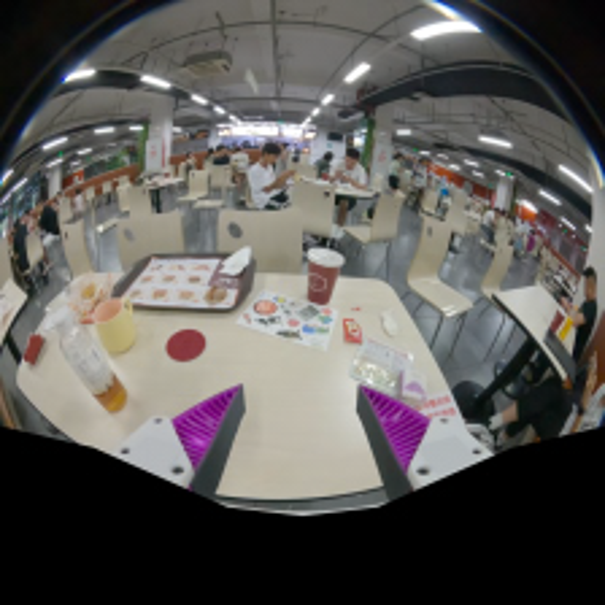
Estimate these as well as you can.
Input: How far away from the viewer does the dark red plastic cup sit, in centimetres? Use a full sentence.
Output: From where the picture was taken, the dark red plastic cup is about 55.5 centimeters away.
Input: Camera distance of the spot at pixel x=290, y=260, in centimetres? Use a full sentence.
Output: Looking through the camera, the spot at pixel x=290, y=260 is about 100.6 centimeters away.
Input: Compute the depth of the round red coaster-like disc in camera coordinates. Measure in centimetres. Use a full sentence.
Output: Looking through the camera, the round red coaster-like disc is about 44.6 centimeters away.
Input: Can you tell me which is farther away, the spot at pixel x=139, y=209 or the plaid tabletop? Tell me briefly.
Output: The camera can't see the plaid tabletop from here.
